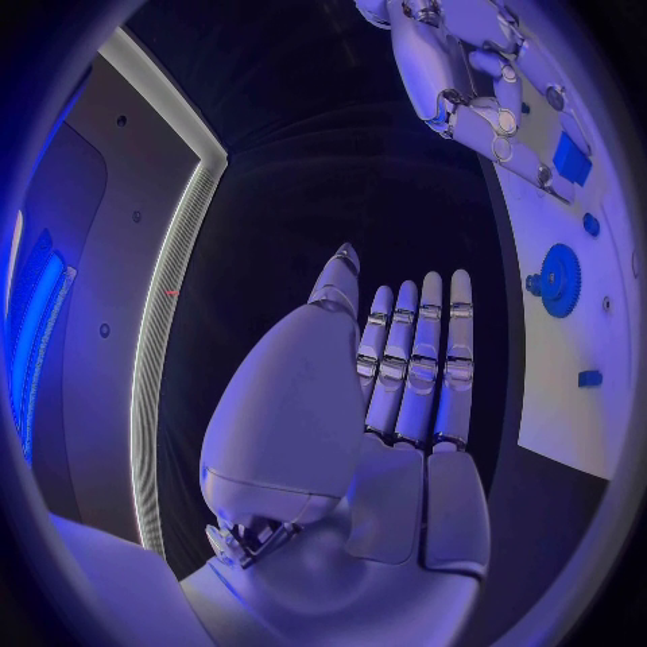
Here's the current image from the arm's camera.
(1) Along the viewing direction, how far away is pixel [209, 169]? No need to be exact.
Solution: 45 in
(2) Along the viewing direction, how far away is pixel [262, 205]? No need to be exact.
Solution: 35 in
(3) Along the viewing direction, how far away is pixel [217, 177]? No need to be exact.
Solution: 47 in
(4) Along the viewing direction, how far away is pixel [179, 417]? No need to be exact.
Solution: 30 in
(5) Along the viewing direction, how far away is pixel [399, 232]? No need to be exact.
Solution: 24 in
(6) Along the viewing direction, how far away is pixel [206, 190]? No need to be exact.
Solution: 45 in
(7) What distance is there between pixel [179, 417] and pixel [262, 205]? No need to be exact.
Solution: 40 in
